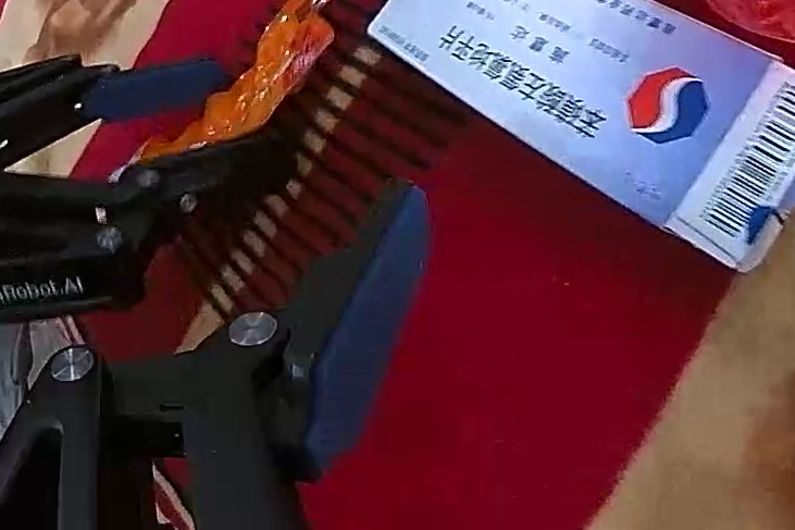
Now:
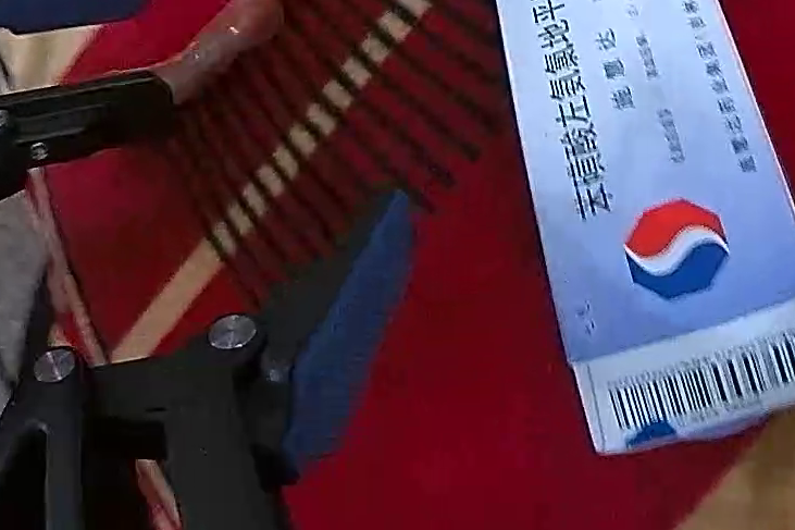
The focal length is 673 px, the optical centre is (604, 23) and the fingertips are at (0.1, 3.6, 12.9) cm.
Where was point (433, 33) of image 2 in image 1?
[372, 99]
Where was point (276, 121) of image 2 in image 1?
[252, 196]
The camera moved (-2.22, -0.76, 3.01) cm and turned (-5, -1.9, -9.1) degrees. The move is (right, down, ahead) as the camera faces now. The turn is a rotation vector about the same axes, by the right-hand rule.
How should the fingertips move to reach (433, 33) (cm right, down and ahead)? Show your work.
In image 1: (372, 99)
Lens distortion: too large to triangulate
Estimated depth ≈ 17.3 cm
Right of the camera = (x − centre x) × depth / focal length = (433 − 604) × 17.3 / 673 = -4.4 cm
Down from the camera = (y − centre y) × depth / focal length = (33 − 23) × 17.3 / 673 = 0.3 cm
From the fingertips = (right, down, depth) − fingertips = (-4.4, 0.3, 17.3) − (0.1, 3.6, 12.9) = (-4.5, -3.3, 4.4) cm
Between the fingers? no
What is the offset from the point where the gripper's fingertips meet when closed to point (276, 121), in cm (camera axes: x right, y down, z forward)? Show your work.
In image 1: (252, 196)
Lens distortion: too large to triangulate
Estimated depth ≈ 17.3 cm
Right of the camera ≈ -9.3 cm
Down from the camera ≈ 2.8 cm
From the fingertips = (right, down, depth) − fingertips = (-9.3, 2.8, 17.3) − (0.1, 3.6, 12.9) = (-9.4, -0.8, 4.4) cm
Between the fingers? no
